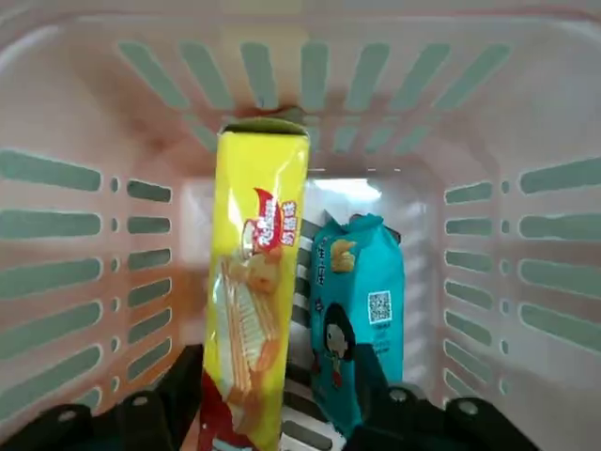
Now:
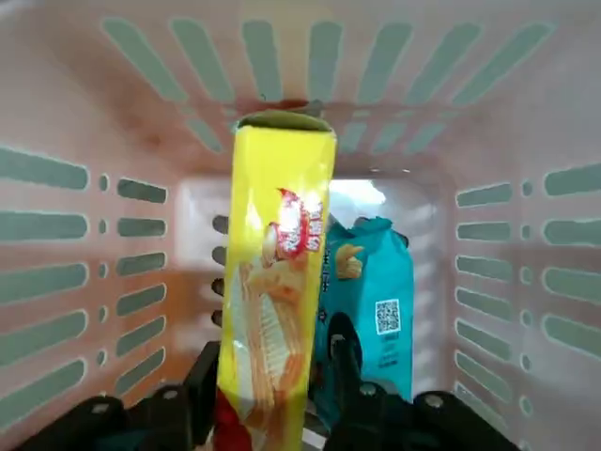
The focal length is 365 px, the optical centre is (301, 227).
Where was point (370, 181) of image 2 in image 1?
[365, 180]
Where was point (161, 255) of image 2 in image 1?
[167, 250]
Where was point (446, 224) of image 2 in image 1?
[436, 220]
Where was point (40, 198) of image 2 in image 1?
[60, 200]
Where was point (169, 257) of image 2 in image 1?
[174, 253]
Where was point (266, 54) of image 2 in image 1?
[262, 70]
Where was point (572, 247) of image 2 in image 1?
[543, 241]
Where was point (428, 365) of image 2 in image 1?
[419, 352]
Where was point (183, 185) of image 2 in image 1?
[187, 185]
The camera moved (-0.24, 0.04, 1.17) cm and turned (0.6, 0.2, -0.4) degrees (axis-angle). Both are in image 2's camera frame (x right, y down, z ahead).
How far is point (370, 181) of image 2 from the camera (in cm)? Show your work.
Same point in image 1: (365, 180)
Lens distortion: small
Corrected for the turn = (365, 180) rotated by (-0.6, -0.2, 0.4) degrees = (364, 184)
Shift in x = 364 − 370 = -6 px, too small to triangulate
Estimated depth ≈ 21.0 cm
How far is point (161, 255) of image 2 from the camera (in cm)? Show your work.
Same point in image 1: (167, 250)
Lens distortion: small
Corrected for the turn = (167, 250) rotated by (-0.6, -0.2, 0.4) degrees = (165, 253)
Shift in x = 165 − 161 = 4 px, too small to triangulate
Estimated depth ≈ 18.8 cm
